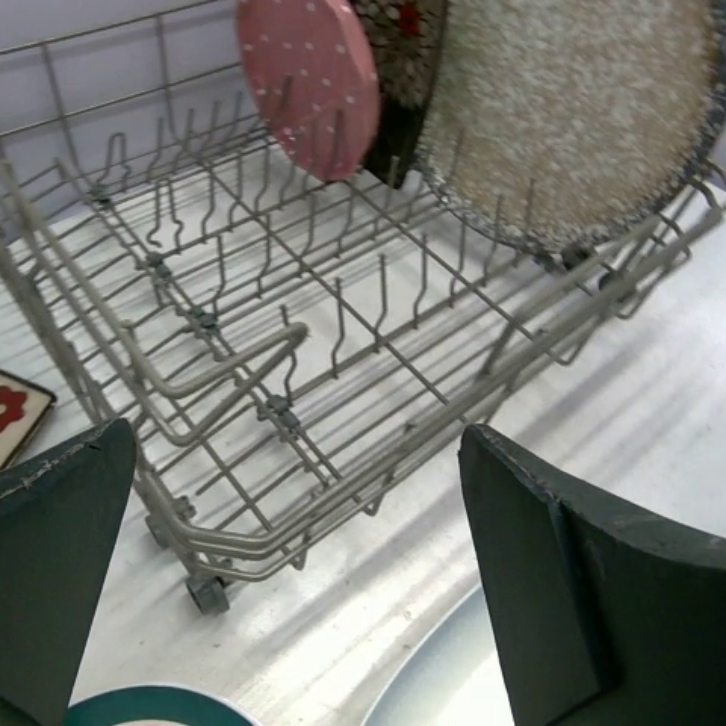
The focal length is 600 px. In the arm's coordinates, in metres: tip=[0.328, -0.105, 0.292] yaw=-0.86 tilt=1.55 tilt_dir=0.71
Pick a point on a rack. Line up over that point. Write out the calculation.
Rack: pixel (294, 333)
Where the gripper would land: (279, 674)
Gap right in the image ~ -0.001 m
Gap up in the image ~ 0.076 m
Image right, in the arm's axes = (cos(yaw), sin(yaw)) = (cos(-0.86), sin(-0.86)) = (0.652, -0.758)
Image up, in the arm's axes = (-sin(yaw), cos(yaw)) = (0.758, 0.652)
Move = gap right * image right + gap up * image up = -0.001 * (0.652, -0.758) + 0.076 * (0.758, 0.652) = (0.057, 0.050) m
Target = tip + move = (0.328, -0.105) + (0.057, 0.050) = (0.385, -0.055) m
Length of the move = sqrt(0.057**2 + 0.050**2) = 0.076 m
Lined up before the move (within 0.02 m)? 0.076 >= 0.02, so no
